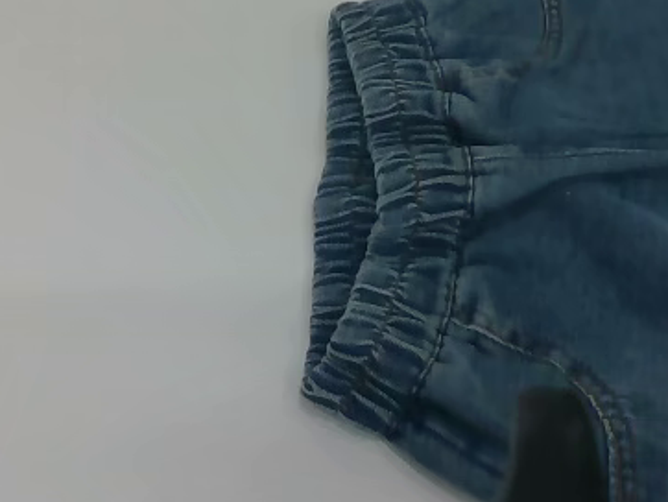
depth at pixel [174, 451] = 18.1 inches.
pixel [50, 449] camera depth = 18.3 inches.
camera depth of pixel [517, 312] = 18.5 inches.
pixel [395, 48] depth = 21.9 inches.
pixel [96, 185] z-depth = 21.3 inches.
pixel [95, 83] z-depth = 22.9 inches.
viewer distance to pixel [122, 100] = 22.6 inches.
